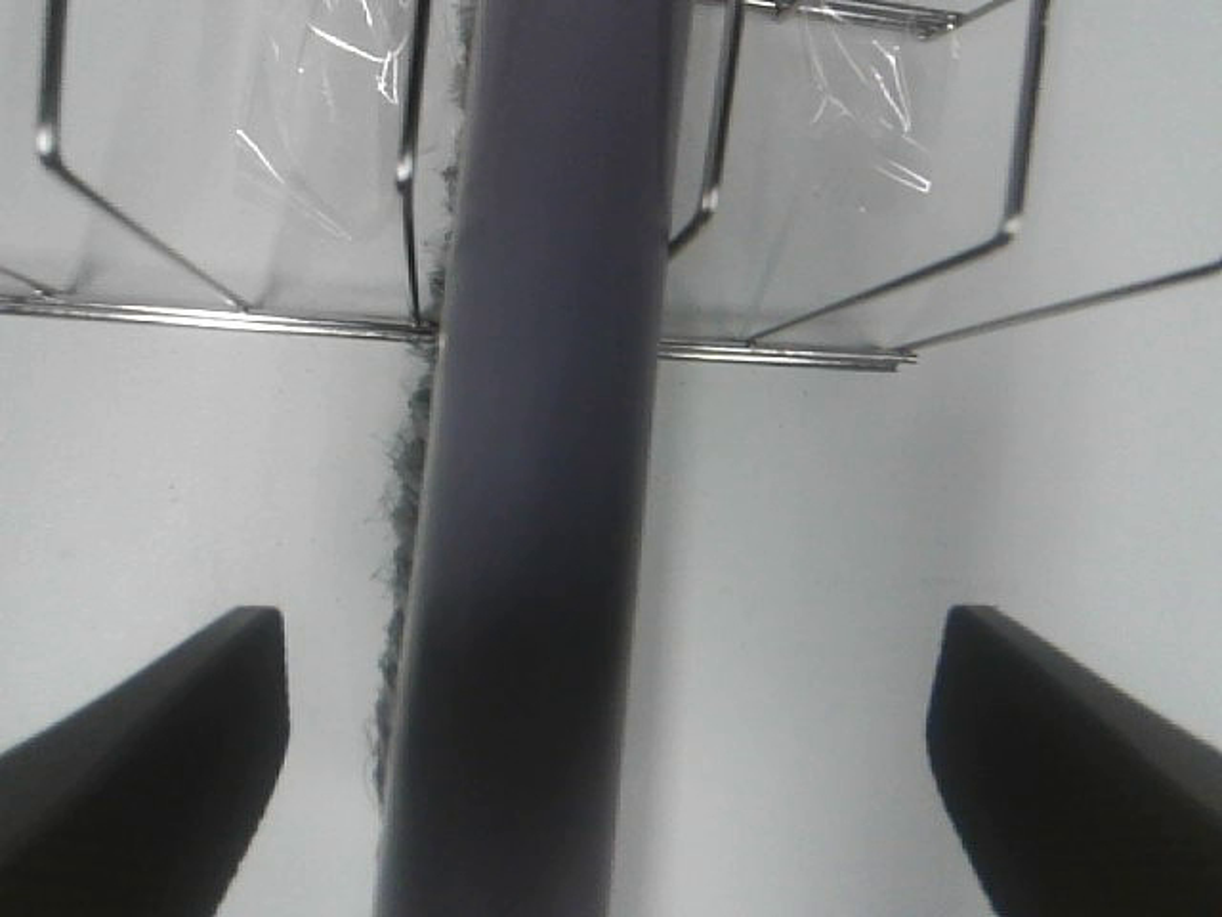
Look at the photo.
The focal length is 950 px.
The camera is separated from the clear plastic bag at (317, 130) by 20.9 centimetres.
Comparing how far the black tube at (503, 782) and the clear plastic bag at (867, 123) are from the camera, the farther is the clear plastic bag.
